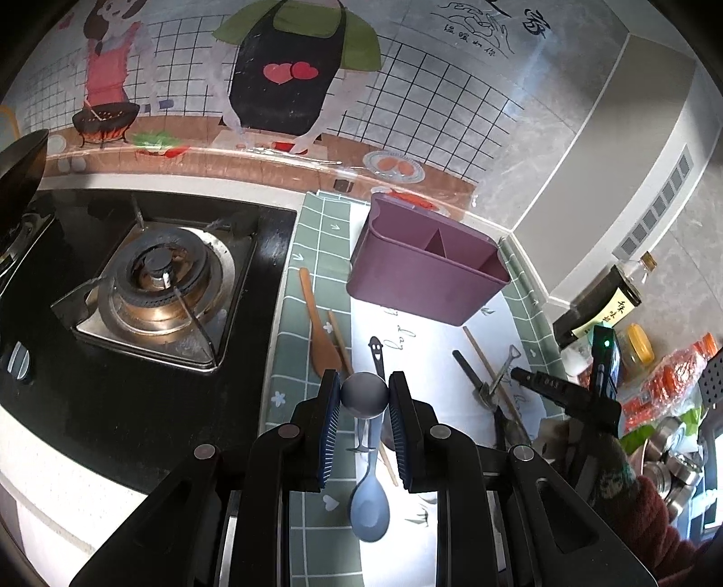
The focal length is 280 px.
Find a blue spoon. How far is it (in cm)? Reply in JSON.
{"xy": [367, 504], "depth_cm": 20.4}
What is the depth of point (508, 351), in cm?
39.2
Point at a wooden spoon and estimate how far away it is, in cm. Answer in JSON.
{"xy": [325, 357], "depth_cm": 28.3}
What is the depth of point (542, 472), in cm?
5.5
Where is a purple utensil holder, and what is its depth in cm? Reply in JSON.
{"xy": [418, 262], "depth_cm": 29.4}
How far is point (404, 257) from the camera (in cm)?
29.0
